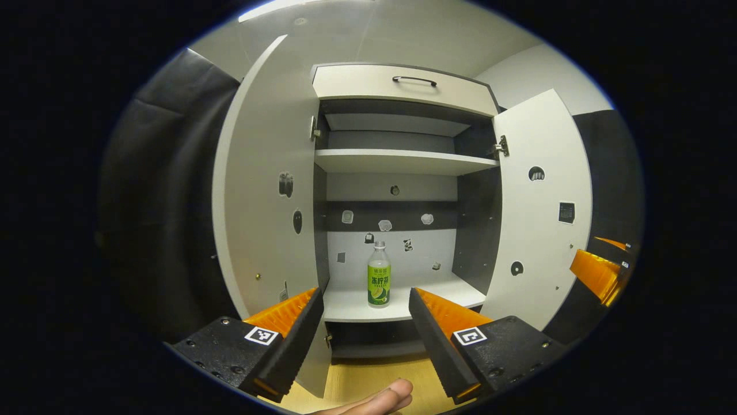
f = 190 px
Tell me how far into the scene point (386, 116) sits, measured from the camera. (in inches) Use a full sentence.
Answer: Along the camera's viewing axis, point (386, 116) is 18.8 inches out.
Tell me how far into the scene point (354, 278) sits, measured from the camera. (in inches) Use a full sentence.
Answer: Along the camera's viewing axis, point (354, 278) is 24.7 inches out.
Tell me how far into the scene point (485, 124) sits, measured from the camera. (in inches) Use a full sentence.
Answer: Along the camera's viewing axis, point (485, 124) is 16.1 inches out.
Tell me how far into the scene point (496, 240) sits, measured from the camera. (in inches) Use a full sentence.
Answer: Along the camera's viewing axis, point (496, 240) is 16.0 inches out.
